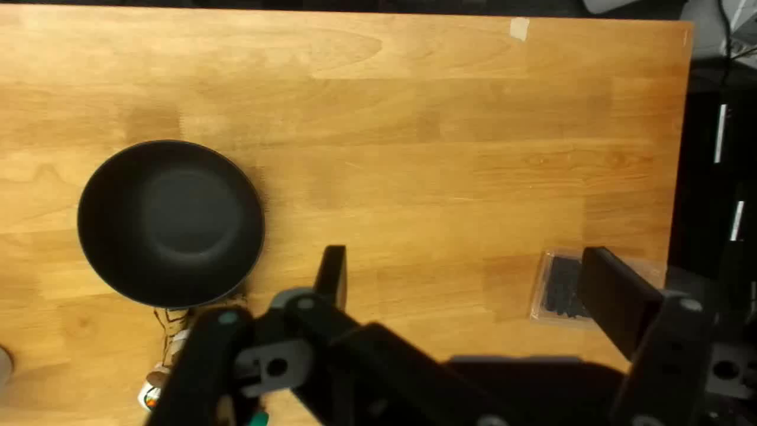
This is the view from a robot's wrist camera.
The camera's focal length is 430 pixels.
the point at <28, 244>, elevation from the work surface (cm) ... 0.0
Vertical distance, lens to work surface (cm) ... 51.5
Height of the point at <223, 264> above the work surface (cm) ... 2.1
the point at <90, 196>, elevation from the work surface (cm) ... 5.8
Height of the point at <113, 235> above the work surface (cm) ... 3.0
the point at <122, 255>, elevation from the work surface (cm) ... 3.1
